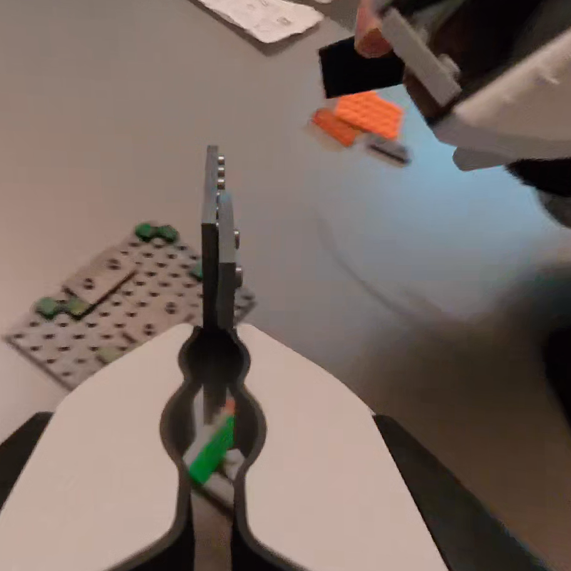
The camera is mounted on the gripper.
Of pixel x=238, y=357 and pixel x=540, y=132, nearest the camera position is pixel x=540, y=132.
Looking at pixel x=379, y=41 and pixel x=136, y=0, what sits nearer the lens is pixel x=379, y=41.
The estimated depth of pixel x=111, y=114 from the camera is 29.4 cm.
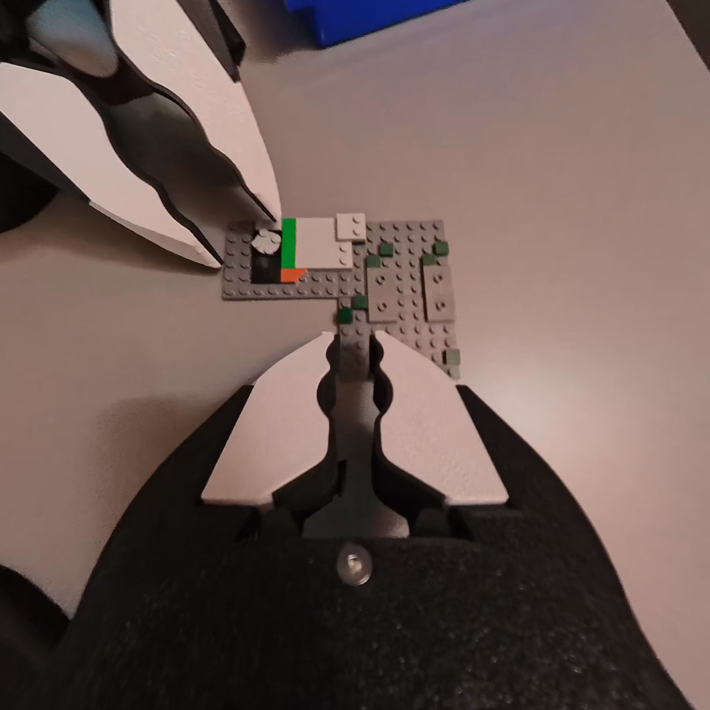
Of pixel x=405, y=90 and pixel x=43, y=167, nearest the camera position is pixel x=43, y=167.
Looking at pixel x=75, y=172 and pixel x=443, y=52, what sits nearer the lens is pixel x=75, y=172.
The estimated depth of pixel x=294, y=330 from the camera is 16.8 cm.
